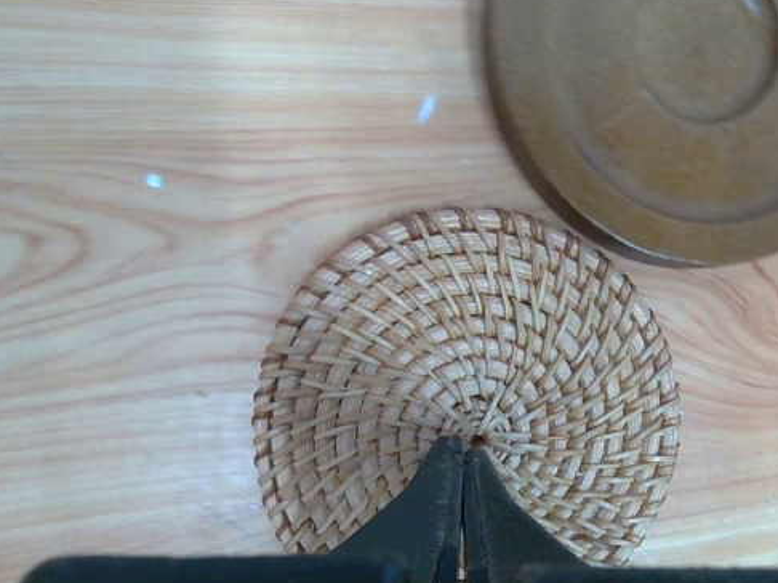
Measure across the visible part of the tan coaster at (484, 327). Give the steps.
Actual span ≈ 10.1 cm
Opposite edges: (261, 376), (675, 391)
Span in pixels = √((675 - 261)² + (391 - 376)²) = 414 px
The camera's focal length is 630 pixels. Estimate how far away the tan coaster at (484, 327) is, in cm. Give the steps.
Distance from the camera = focal length · actual span / span in pixels = 630 · 10.1 / 414 = 15.4 cm
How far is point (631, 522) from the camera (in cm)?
16.0
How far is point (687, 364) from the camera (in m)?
0.167
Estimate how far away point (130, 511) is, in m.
0.145
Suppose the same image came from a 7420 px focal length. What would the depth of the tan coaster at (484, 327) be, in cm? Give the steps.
Distance from the camera = focal length · actual span / span in pixels = 7420 · 10.1 / 414 = 181.0 cm
